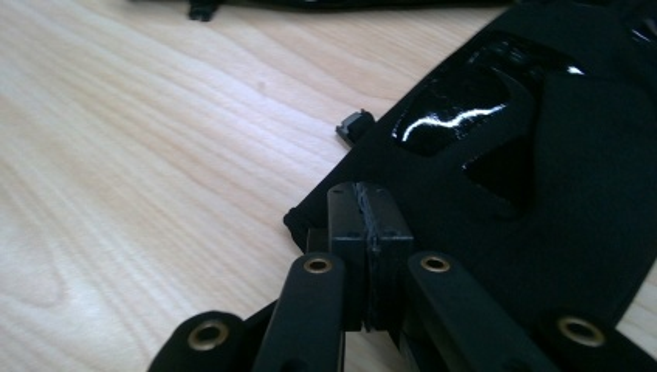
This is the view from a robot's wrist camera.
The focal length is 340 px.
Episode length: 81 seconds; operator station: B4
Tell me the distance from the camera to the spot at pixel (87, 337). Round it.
4 in.
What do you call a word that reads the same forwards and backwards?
A palindrome
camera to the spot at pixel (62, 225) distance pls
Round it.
5 in.
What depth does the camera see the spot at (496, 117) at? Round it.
5 in.
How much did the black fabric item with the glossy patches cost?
I can't tell its price from the photo.
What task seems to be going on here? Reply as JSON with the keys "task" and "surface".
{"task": "a gripper handling or reaching for a black fabric item", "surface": "light wood-grain table"}
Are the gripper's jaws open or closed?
The gripper's jaws look closed, with their tips pressed together.
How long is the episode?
The episode is 81 seconds long.
